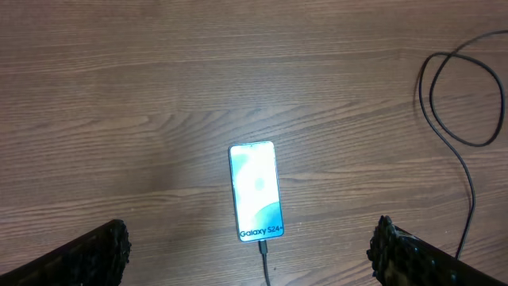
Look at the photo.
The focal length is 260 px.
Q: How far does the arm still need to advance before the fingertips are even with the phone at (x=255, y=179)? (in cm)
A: 28.7
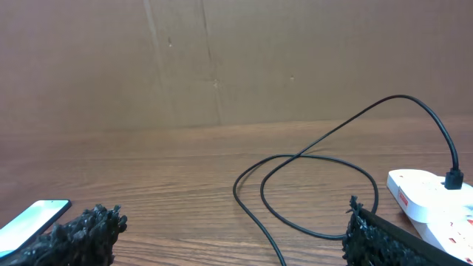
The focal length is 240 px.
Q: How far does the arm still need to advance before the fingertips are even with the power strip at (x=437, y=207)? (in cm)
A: 12.9
